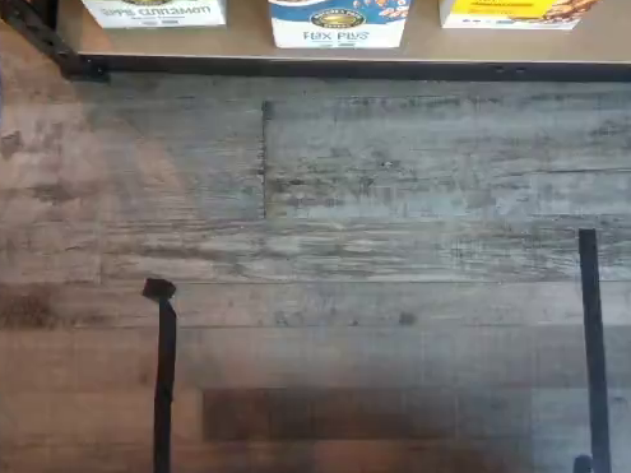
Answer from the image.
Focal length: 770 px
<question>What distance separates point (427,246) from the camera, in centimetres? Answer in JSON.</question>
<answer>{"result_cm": 83.4}</answer>
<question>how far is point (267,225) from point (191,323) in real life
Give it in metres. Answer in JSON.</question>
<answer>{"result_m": 0.134}</answer>
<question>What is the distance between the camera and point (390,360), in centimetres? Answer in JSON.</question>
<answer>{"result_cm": 82.9}</answer>
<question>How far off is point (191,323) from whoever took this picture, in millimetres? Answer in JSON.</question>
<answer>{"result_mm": 837}</answer>
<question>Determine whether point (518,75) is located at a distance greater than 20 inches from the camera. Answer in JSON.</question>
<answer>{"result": true}</answer>
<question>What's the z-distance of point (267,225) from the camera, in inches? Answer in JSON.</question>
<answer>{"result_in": 33.0}</answer>
